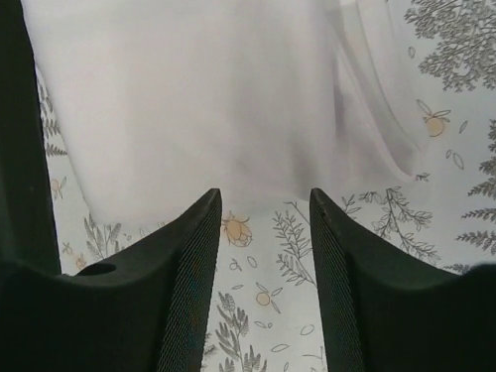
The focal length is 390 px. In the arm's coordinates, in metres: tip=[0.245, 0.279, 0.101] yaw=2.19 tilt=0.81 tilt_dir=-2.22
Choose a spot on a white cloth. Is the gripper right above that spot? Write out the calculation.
White cloth: at (206, 58)
Spot straight below the gripper: (306, 166)
Gap right in the picture ≈ -0.052 m
Gap up in the picture ≈ 0.060 m
Picture right, in the arm's axes = (cos(yaw), sin(yaw)) = (cos(2.19), sin(2.19)) = (-0.580, 0.814)
Picture up, in the arm's axes = (-sin(yaw), cos(yaw)) = (-0.814, -0.580)
Move = gap right · picture right + gap up · picture up = -0.052 · (-0.580, 0.814) + 0.060 · (-0.814, -0.580) = (-0.019, -0.077) m
Target = tip + move = (0.245, 0.279) + (-0.019, -0.077) = (0.226, 0.202) m
Length of the move = √((-0.019)² + (-0.077)²) = 0.079 m
Lined up (within 0.02 m)? 0.079 ≥ 0.02, so no
